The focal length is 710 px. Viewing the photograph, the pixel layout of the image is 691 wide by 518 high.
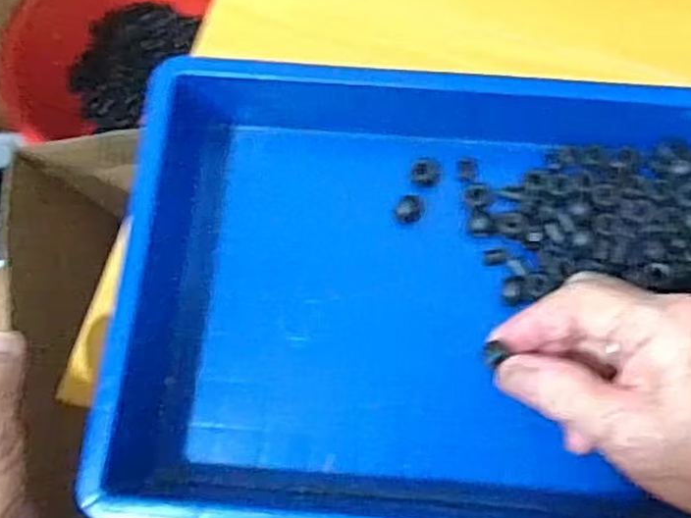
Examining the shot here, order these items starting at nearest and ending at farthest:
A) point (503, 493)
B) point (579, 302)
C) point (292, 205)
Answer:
1. point (579, 302)
2. point (503, 493)
3. point (292, 205)

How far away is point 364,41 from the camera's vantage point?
454 millimetres

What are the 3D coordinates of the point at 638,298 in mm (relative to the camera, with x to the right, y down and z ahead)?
(123, 17, 286)

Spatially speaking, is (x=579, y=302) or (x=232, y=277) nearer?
(x=579, y=302)

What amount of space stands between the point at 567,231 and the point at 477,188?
60mm

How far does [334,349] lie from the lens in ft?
1.378

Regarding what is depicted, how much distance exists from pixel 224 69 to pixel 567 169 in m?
0.216

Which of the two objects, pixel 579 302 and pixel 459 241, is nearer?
pixel 579 302

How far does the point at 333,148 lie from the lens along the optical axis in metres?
0.439

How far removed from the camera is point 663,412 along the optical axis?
0.883 feet

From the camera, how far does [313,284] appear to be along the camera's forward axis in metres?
0.428

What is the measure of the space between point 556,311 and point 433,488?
0.480 feet

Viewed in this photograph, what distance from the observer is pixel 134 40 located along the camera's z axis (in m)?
1.097

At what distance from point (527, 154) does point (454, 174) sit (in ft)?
0.153

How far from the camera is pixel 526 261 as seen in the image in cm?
40.7

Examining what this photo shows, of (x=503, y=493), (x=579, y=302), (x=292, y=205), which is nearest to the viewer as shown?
(x=579, y=302)

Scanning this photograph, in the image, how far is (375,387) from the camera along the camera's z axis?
1.355ft

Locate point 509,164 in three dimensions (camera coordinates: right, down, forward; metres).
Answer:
(0.102, -0.058, 0.425)

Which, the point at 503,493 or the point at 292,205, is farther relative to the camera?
the point at 292,205

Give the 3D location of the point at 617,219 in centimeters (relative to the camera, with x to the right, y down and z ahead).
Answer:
(16.3, -2.4, 40.5)

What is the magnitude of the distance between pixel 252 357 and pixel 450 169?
0.163 m

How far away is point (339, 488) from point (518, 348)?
0.144 m

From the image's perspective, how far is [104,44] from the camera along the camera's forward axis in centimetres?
107.3
